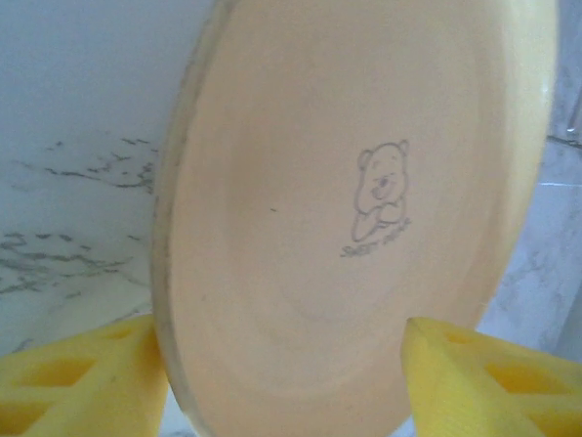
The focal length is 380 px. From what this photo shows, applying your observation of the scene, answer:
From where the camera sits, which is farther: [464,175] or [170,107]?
[464,175]

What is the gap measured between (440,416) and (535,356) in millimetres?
21

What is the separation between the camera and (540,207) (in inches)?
12.37

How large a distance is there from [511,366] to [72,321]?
0.093 m

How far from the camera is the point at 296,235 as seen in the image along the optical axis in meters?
0.122

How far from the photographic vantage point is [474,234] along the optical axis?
0.640 feet

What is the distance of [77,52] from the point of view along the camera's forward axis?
0.242ft

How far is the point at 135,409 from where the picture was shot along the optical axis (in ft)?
0.242

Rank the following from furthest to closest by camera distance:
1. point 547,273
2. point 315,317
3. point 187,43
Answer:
1. point 547,273
2. point 315,317
3. point 187,43

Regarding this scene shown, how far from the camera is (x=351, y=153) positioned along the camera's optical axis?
13.0 centimetres

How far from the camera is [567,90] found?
27.8cm

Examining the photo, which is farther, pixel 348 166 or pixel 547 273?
pixel 547 273

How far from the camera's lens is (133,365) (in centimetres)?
7.3

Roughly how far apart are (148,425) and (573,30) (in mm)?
323

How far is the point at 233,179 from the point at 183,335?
4.1 centimetres

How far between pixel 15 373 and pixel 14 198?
0.108 feet

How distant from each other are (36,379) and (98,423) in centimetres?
1.6

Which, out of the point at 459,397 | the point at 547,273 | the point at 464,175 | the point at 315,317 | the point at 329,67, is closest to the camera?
the point at 459,397

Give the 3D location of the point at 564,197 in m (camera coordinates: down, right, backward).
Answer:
(-0.019, 0.258, -0.361)

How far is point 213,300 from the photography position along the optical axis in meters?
0.102

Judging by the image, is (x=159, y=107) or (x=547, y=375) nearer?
(x=547, y=375)

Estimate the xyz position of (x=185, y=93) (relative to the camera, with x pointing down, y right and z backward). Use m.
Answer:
(-0.029, -0.025, -0.089)

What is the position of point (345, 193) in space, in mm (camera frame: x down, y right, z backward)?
(-9, 19, -133)
